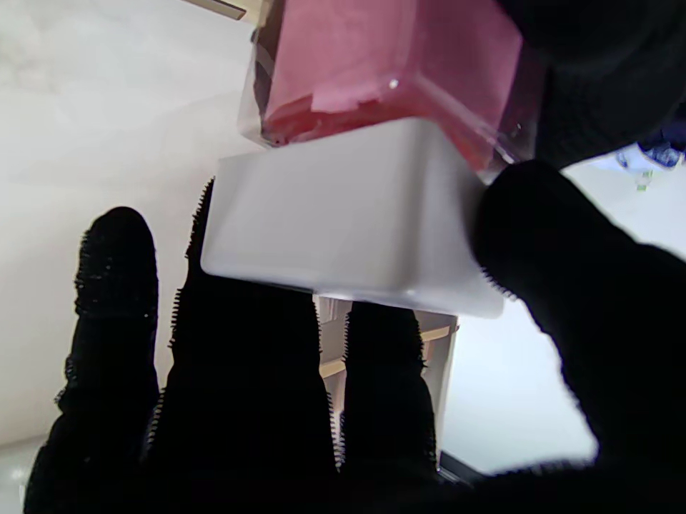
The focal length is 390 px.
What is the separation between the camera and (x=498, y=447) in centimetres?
247.8

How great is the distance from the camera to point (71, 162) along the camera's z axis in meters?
0.477

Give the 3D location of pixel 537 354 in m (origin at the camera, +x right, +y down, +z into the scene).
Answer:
(0.959, 0.486, 2.087)

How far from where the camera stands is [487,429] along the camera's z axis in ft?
8.211

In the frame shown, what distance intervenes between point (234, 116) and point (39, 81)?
0.275m

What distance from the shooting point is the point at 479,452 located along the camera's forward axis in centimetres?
262.9

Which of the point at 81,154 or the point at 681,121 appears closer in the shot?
the point at 81,154

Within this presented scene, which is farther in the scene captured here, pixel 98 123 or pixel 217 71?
pixel 217 71

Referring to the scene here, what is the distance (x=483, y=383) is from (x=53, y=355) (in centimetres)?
235.4

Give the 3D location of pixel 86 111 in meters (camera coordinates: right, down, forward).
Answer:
(-0.342, -0.196, 0.480)

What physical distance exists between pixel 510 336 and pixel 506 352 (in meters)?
0.098

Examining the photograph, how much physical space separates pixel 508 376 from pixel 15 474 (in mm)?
2258

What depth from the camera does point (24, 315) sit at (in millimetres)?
464

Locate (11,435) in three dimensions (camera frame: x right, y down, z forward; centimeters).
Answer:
(-44.6, 24.2, 47.0)

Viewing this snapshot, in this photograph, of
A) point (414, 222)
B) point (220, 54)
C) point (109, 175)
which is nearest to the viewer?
point (414, 222)

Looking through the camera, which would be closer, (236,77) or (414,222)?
(414,222)

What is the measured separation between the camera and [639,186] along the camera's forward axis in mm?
1943

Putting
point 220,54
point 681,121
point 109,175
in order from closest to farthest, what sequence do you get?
point 109,175 < point 220,54 < point 681,121

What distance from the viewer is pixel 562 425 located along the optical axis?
2072 millimetres

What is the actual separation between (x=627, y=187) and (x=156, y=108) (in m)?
2.129

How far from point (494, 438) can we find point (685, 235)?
4.764 ft

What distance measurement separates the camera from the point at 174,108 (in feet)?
1.832

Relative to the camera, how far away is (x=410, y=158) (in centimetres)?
7.3
